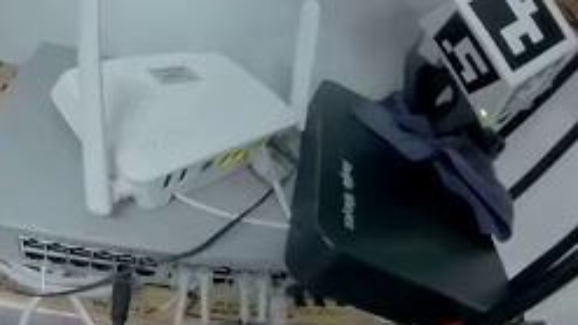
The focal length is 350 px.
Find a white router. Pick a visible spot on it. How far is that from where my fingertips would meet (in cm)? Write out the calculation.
Where the fingertips would meet: pixel (268, 310), depth ≈ 11.0 cm
White router: pixel (162, 127), depth ≈ 22.9 cm
Forward = object depth - fingertip depth = 22.9 - 11.0 = 11.9 cm
Right of the fingertips ≈ -6.2 cm
Down from the fingertips ≈ -6.7 cm
Total distance = √(forward² + right² + down²) = √(11.9² + (-6.2)² + (-6.7)²) = 15.0 cm
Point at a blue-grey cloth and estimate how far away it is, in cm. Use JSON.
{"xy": [422, 139], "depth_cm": 33.2}
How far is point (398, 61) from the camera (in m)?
0.417
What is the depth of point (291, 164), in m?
0.286
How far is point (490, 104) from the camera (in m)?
0.206
